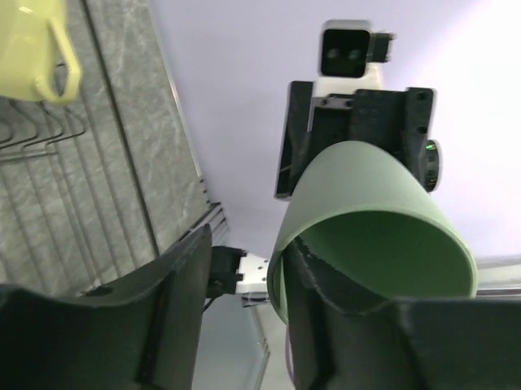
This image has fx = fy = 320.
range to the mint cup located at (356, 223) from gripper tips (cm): 8
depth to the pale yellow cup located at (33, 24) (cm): 28
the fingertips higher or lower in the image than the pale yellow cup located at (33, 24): lower
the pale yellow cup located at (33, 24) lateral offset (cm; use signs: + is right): -19
